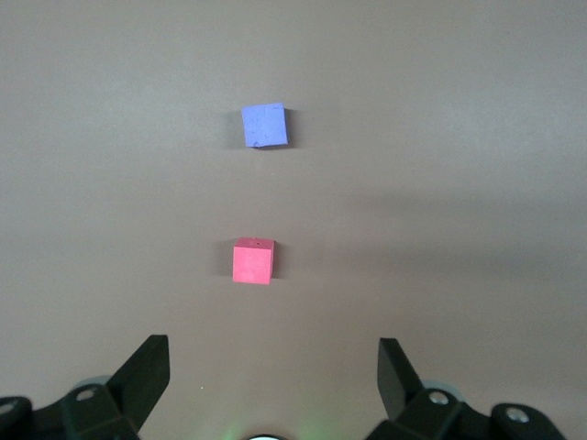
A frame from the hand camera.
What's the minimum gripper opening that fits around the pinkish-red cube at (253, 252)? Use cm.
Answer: 6.3 cm
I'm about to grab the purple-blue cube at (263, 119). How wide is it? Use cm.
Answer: 6.0 cm
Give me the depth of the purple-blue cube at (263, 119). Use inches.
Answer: 20.7 in
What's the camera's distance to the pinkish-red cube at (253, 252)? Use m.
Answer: 0.564 m
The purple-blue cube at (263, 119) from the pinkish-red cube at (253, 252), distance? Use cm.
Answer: 20.4 cm
